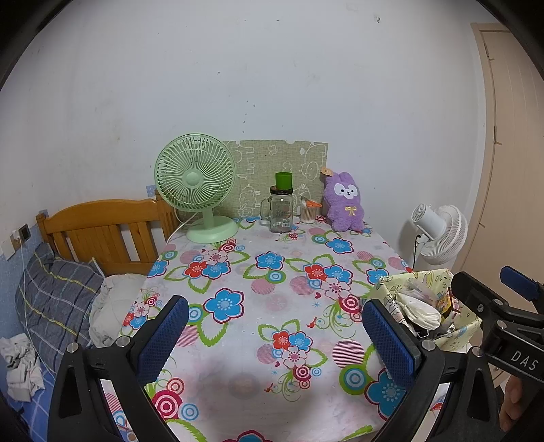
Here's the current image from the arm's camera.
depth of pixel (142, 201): 0.664 metres
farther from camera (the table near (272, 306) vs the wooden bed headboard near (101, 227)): the wooden bed headboard
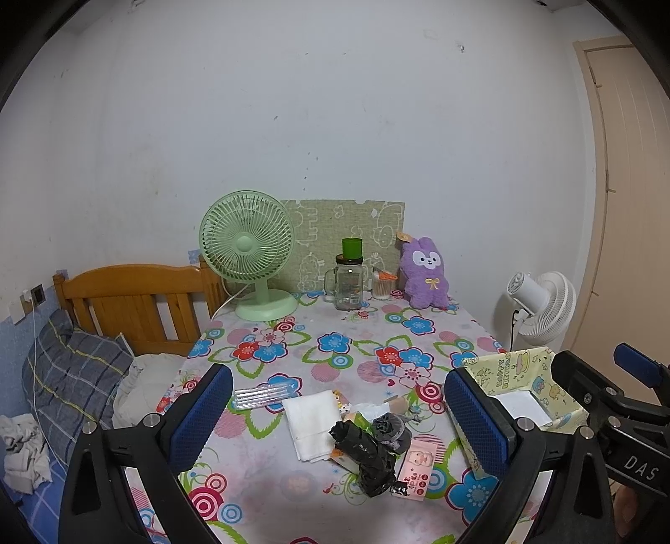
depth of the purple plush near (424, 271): 0.694 metres
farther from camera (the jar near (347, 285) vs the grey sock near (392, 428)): the jar
